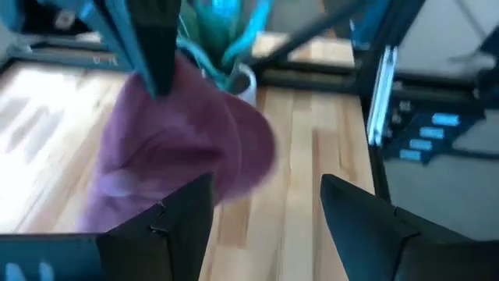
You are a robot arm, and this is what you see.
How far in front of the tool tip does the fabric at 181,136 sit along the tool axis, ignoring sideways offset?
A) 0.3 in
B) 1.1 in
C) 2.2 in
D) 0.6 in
C
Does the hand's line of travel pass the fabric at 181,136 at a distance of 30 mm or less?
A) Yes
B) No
B
